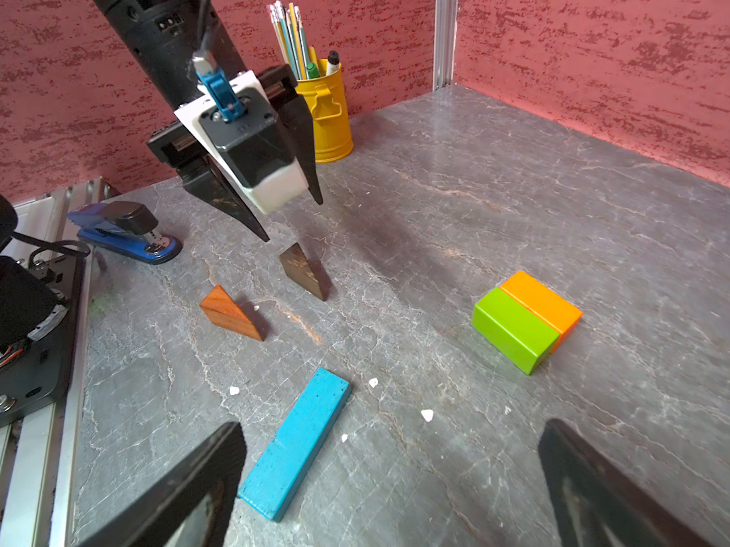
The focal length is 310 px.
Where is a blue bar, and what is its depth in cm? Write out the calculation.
Position in the image: (298, 440)
Endpoints: (276, 432), (316, 455)
Apparent span = √((316 − 276)² + (455 − 432)²) = 46 px
Real span ≈ 3.2 cm
Depth = focal length × real span / apparent span = 310 × 3.2 / 46 = 21.6 cm
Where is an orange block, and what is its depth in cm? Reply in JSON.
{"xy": [542, 299], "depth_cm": 25.8}
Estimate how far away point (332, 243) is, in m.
0.369
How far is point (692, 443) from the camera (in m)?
0.207
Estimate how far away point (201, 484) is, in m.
0.074
